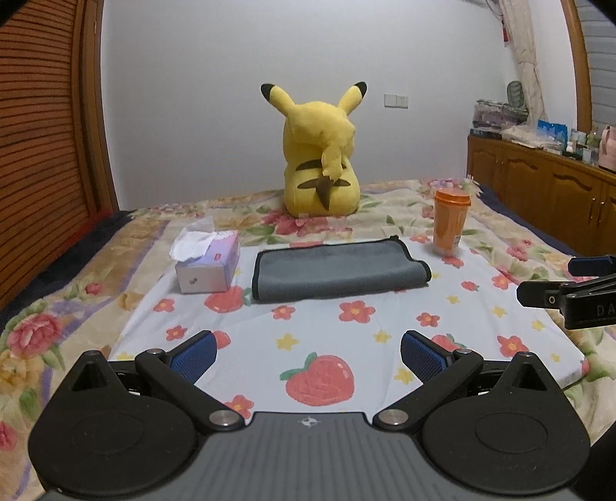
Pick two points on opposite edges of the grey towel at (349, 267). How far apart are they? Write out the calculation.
Real size ≈ 29.4 cm
Opposite edges: (252, 279), (420, 260)
Size in pixels = √((420 - 252)² + (279 - 260)²) = 169 px
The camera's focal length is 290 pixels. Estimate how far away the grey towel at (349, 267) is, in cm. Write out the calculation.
Depth = focal length · real size / size in pixels = 290 · 29.4 / 169 = 50.4 cm
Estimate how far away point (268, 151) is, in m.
1.69
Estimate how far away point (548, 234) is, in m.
1.14
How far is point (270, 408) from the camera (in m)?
0.27
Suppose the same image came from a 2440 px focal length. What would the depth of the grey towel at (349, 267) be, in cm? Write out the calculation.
Depth = focal length · real size / size in pixels = 2440 · 29.4 / 169 = 424.5 cm
